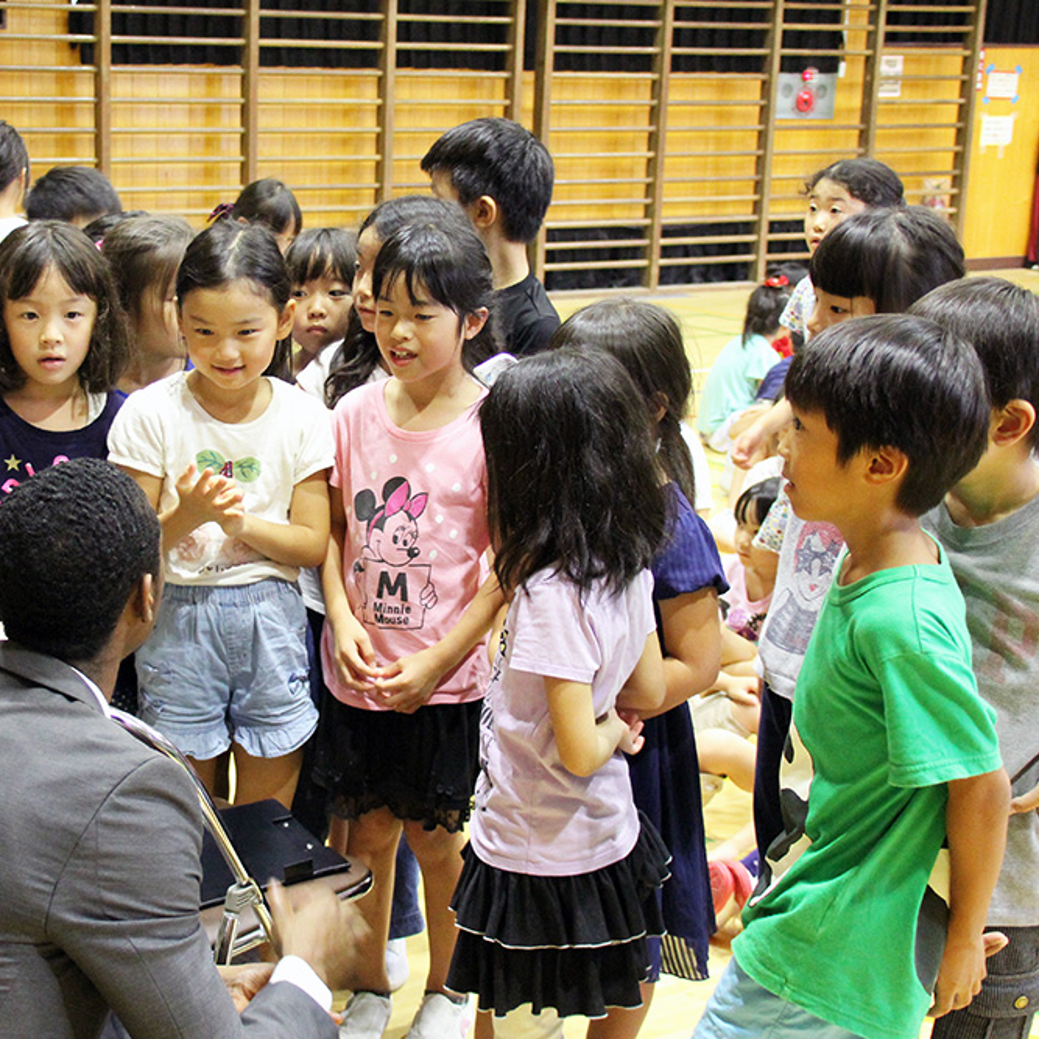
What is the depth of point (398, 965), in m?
2.33
